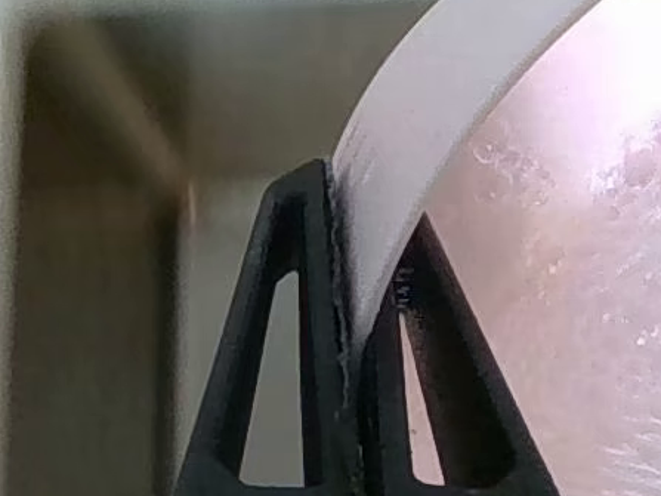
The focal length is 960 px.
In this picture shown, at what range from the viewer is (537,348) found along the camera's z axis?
0.172m

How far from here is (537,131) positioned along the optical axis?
6.32 inches

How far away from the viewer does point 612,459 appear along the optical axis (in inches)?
6.80

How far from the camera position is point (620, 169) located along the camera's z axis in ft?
0.550

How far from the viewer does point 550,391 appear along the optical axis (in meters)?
0.171
